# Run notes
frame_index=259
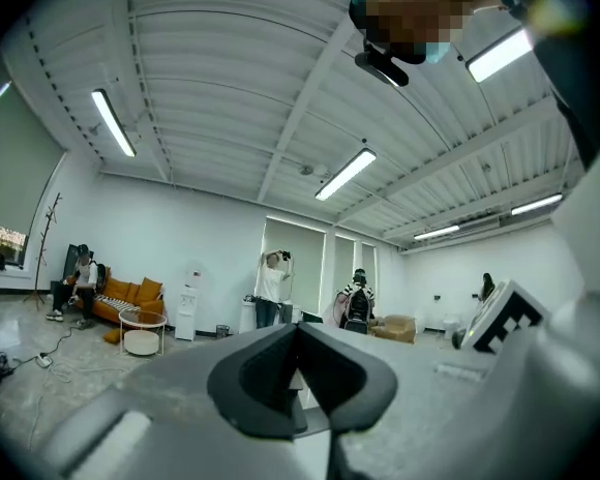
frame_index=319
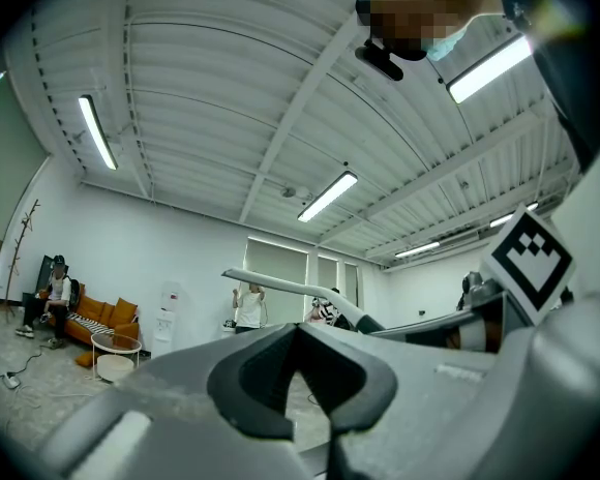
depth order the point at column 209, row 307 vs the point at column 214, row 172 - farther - The point at column 209, row 307.
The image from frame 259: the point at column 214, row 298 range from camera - 7.5 ft.
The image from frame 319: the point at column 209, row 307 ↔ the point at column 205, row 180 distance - 6.5 ft.
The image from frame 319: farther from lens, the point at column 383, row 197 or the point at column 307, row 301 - The point at column 307, row 301.
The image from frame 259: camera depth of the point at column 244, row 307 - 6.8 ft.
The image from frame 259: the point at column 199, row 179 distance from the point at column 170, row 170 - 1.8 ft.
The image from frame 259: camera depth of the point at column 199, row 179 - 7.8 ft.
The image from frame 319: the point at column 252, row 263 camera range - 9.3 ft.
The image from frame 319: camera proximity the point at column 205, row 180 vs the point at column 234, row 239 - The point at column 205, row 180.
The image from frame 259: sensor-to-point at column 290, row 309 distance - 7.5 ft.
